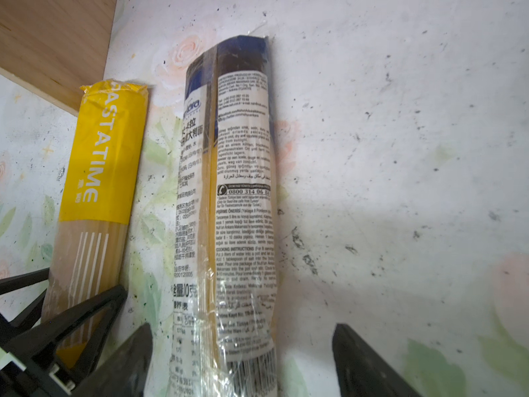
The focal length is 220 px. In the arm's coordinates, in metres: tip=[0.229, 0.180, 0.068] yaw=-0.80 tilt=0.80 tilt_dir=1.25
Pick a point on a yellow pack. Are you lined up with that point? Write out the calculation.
Yellow pack: pixel (113, 108)
Where the gripper would land if lowered straight down: (267, 318)
Offset right in the image ≈ -0.161 m
Offset up in the image ≈ 0.176 m
Image right, in the arm's axes = (cos(yaw), sin(yaw)) = (cos(-0.80), sin(-0.80)) = (0.697, -0.717)
Image up, in the arm's axes = (-sin(yaw), cos(yaw)) = (0.717, 0.697)
Move = offset right × image right + offset up × image up = -0.161 × (0.697, -0.717) + 0.176 × (0.717, 0.697) = (0.014, 0.238) m
New position = tip + move = (0.229, 0.180) + (0.014, 0.238) = (0.243, 0.418) m
Length of the move = √(0.014² + 0.238²) = 0.238 m
Lined up (within 0.02 m)? 0.238 ≥ 0.02, so no
